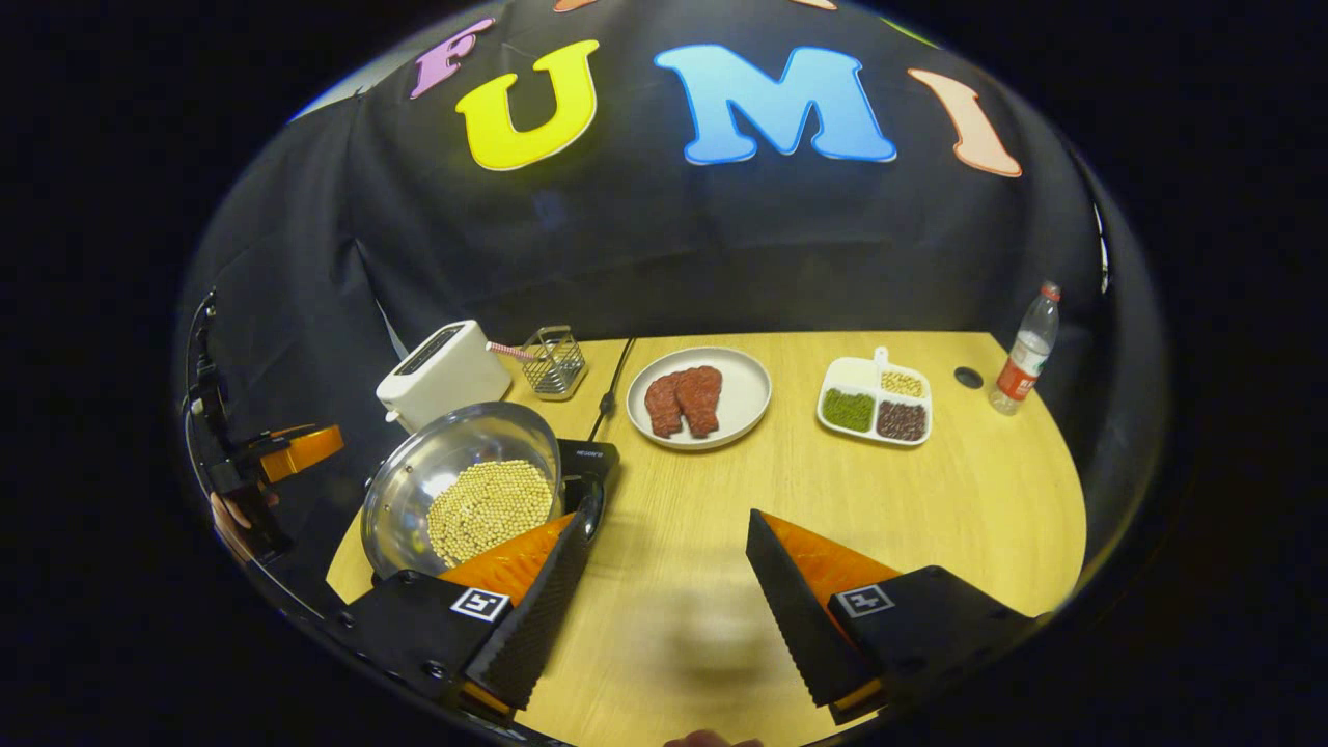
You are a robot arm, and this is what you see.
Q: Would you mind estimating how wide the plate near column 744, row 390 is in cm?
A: 20.4
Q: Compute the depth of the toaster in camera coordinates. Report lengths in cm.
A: 46.2
